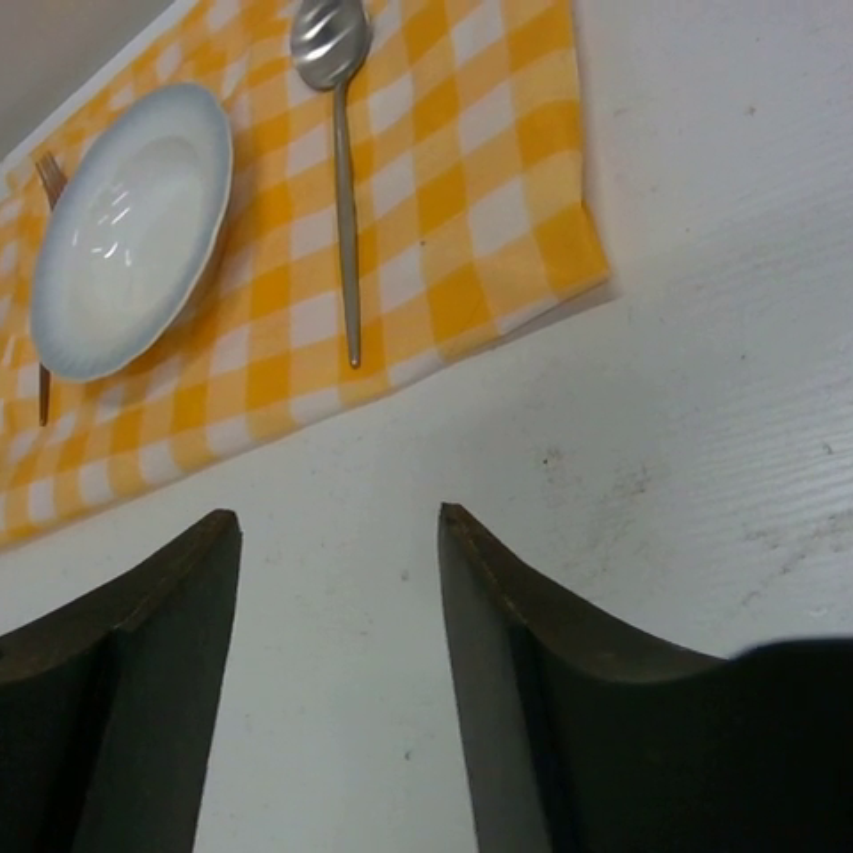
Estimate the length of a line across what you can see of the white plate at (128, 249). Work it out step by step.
Actual size ≈ 17.4 cm
Edges: (50, 371), (216, 101)
Size in the image = √((216 − 50)² + (371 − 101)²) = 317 px
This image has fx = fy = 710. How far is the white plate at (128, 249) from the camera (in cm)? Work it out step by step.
Depth = focal length × actual size / size in the image = 710 × 17.4 / 317 = 39.0 cm
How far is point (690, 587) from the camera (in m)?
0.207
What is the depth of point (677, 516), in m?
0.214
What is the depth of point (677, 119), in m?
0.247
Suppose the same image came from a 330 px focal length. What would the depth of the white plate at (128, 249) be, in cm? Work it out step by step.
Depth = focal length × actual size / size in the image = 330 × 17.4 / 317 = 18.1 cm
